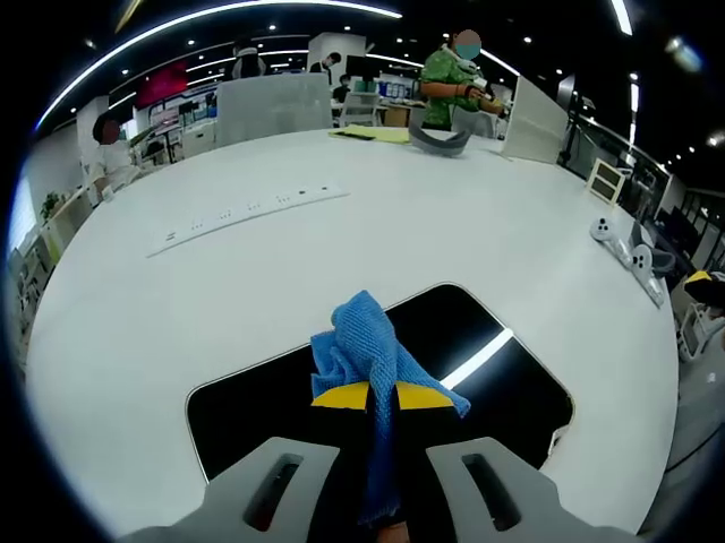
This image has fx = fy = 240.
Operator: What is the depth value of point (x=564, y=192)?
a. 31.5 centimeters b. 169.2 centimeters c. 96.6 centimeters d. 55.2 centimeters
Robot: d
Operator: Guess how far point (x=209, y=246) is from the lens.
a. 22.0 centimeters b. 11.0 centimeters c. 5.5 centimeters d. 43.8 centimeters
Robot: a
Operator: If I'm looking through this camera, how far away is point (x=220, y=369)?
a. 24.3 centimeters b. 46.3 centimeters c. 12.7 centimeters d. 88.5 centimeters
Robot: c
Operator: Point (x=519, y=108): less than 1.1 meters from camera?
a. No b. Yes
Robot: b
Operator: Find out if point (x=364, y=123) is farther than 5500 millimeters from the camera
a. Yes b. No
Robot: b
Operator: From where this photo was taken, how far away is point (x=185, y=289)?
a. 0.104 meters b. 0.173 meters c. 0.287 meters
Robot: b
